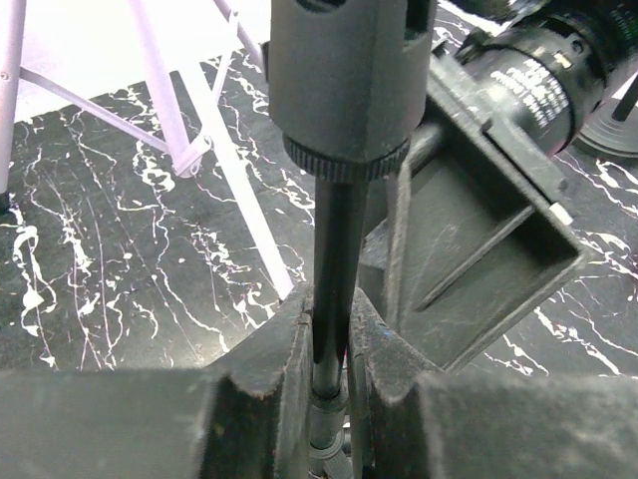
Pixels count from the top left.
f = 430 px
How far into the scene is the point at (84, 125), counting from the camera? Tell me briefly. Around 50.2 centimetres.
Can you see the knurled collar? yes
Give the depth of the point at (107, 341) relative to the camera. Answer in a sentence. The camera is 33.9 centimetres from the point at (107, 341).
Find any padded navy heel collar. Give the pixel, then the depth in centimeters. I can't spot any padded navy heel collar.
